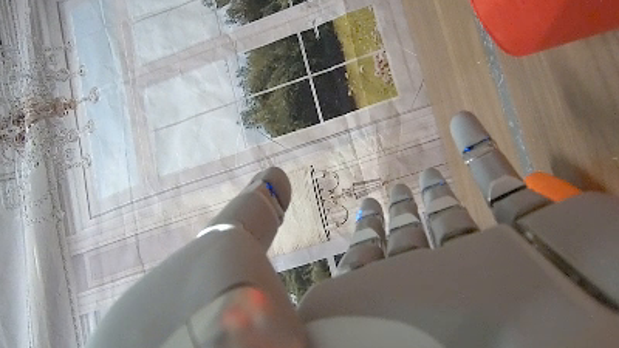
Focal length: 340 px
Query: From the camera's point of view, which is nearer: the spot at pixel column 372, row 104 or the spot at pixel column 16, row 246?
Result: The spot at pixel column 372, row 104
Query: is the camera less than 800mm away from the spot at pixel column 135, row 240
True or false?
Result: True
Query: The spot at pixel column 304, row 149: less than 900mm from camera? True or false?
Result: True
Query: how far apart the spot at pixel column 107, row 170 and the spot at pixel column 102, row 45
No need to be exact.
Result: 215mm
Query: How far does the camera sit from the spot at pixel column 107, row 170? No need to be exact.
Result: 618mm
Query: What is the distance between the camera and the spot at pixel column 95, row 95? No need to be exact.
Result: 641mm
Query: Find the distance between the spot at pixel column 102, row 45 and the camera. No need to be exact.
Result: 648mm
